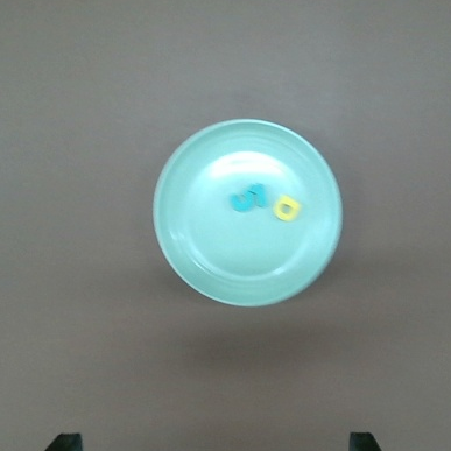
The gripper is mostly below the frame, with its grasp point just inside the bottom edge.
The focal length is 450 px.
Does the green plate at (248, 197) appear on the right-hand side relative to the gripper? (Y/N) Y.
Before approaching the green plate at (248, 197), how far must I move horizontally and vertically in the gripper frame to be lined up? 1.3 cm to the right and 11.4 cm up.
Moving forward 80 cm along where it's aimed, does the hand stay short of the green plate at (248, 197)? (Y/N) N.
